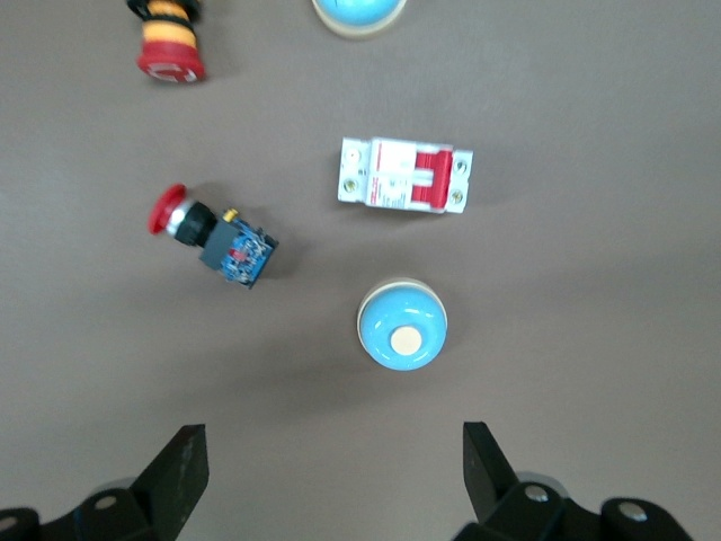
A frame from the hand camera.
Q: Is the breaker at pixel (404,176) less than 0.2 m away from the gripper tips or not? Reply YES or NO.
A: YES
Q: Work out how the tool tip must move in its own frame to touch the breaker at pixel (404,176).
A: 0.034 m right, 0.102 m up, 0.084 m forward
